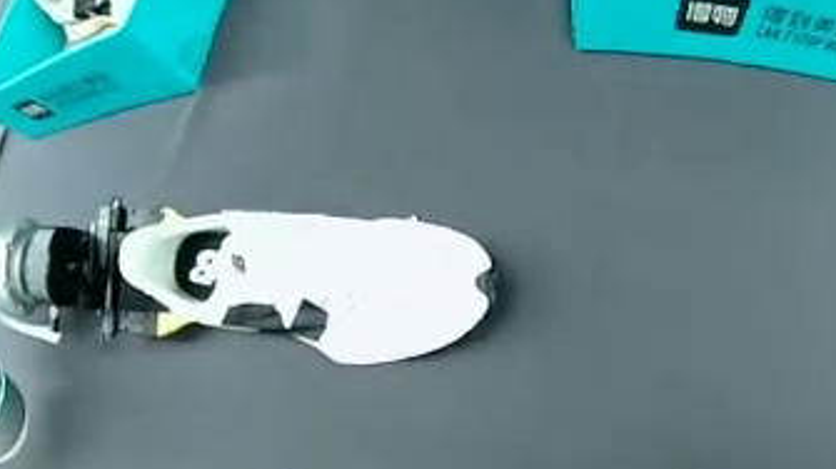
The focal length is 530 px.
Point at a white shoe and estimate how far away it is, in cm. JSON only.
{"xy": [370, 290], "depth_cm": 35.8}
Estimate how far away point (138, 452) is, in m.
0.43
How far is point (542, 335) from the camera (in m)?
0.40
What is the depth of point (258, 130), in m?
0.46
